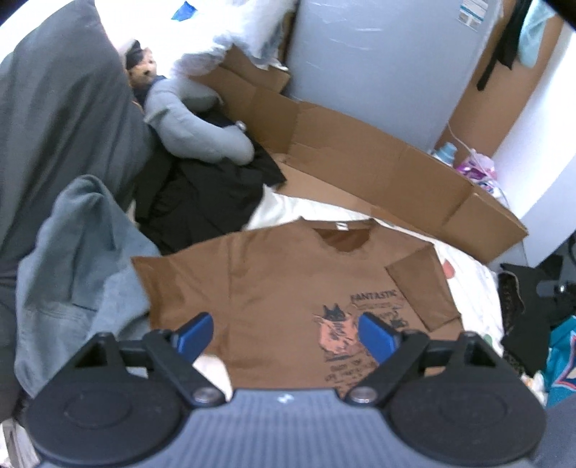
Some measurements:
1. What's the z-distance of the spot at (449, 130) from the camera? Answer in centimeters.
From the lens, the spot at (449, 130) is about 64.0 centimeters away.
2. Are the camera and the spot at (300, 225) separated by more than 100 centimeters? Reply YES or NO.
NO
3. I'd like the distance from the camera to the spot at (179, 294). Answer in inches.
The spot at (179, 294) sits 16.5 inches from the camera.
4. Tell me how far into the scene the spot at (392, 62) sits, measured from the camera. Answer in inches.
The distance from the camera to the spot at (392, 62) is 17.3 inches.
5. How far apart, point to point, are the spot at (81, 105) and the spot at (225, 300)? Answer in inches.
A straight line from the spot at (81, 105) to the spot at (225, 300) would be 16.0 inches long.
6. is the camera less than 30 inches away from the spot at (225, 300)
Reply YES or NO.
YES
